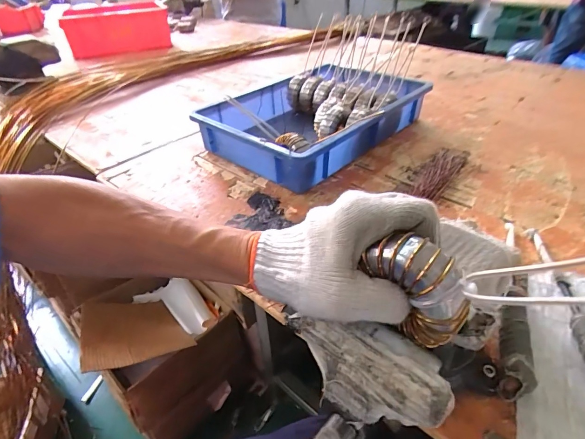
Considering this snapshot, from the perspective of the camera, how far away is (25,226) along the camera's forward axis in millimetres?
289

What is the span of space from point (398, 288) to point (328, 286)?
0.143ft

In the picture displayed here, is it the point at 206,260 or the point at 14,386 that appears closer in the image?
the point at 206,260

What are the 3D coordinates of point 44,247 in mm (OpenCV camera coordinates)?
(-200, 23, 295)

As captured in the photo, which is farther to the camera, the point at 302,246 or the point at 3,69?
the point at 3,69

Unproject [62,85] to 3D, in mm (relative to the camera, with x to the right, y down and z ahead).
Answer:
(-671, -390, 1066)

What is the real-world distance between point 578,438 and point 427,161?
462mm

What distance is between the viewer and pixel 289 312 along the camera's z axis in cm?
41.8

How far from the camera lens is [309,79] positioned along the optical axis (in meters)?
0.814

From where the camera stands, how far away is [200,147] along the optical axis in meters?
0.744

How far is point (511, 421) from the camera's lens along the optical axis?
0.316 metres

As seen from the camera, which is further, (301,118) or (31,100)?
(31,100)

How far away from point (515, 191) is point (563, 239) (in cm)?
11.4

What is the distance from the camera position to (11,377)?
107.6 centimetres

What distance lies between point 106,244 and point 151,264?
0.039 m

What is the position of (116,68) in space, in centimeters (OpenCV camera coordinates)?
(-64.5, -55.1, 133.8)

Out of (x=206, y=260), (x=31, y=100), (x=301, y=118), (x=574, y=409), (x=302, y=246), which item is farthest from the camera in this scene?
(x=31, y=100)

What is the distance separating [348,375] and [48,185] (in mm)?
268

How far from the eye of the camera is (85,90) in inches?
42.18

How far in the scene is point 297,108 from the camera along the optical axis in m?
0.851

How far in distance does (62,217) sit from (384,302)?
0.829 feet

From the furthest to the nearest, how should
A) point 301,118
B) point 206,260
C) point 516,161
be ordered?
point 301,118 > point 516,161 > point 206,260

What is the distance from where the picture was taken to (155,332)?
93.1cm
